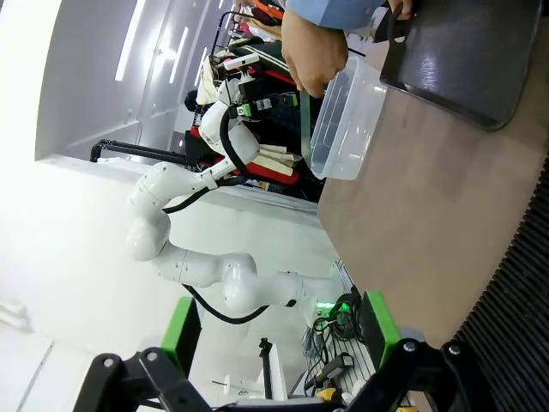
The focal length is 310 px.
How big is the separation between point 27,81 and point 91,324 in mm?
2038

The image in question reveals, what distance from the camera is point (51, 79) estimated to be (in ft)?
5.280

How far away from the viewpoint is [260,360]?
2.350 metres

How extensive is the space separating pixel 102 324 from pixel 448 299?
2684 millimetres

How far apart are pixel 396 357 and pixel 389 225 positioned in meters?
0.521

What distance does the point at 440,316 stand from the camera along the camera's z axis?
1.256ft

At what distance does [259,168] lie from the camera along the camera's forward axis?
2.139 meters

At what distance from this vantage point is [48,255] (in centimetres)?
200.3

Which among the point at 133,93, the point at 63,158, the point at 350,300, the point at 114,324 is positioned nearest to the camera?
the point at 350,300

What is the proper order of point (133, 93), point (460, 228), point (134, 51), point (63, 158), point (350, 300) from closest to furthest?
point (460, 228)
point (350, 300)
point (63, 158)
point (134, 51)
point (133, 93)

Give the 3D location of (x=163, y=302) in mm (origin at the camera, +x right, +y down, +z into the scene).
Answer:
(-852, 680, 2188)

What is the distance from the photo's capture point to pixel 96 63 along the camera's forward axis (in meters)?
2.194

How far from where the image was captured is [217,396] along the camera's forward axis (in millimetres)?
2109

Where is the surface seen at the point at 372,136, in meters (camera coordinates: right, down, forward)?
(0.248, -0.194, 0.746)

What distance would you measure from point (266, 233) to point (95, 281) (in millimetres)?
1410

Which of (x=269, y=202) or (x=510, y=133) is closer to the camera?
(x=510, y=133)

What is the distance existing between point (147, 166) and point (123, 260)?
736 millimetres

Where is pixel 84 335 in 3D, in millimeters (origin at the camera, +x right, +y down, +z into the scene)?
(-1743, 1114, 2299)

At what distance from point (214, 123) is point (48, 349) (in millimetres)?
2897

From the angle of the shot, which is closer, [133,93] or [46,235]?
[46,235]

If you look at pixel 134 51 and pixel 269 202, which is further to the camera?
pixel 134 51

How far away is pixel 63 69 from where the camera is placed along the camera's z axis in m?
1.705

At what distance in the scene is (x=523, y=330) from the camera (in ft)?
0.777
